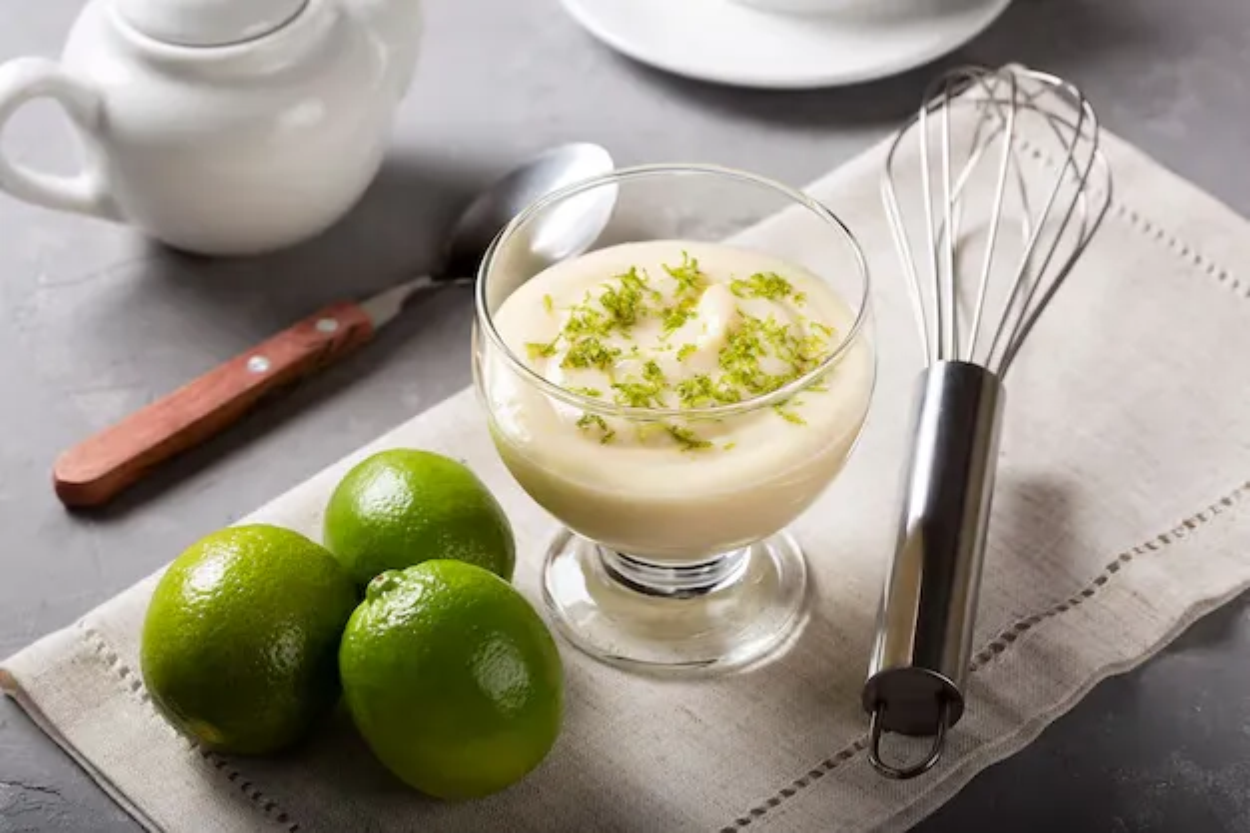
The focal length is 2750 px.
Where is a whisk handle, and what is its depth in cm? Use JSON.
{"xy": [935, 558], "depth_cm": 68.4}
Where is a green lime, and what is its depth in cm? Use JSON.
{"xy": [452, 680], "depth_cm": 63.8}
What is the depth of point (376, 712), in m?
0.648
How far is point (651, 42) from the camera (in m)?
0.911
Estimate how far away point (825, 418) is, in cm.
67.3
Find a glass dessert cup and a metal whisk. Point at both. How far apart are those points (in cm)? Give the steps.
Glass dessert cup: pixel (673, 402), depth ≈ 66.9 cm
Metal whisk: pixel (971, 336), depth ≈ 76.2 cm
Offset across the image ≈ 8.6 cm
Depth offset = 76.2 − 66.9 = 9.3 cm
Total distance = √(offset across the image² + depth offset²) = √(8.6² + 9.3²) = 12.7 cm
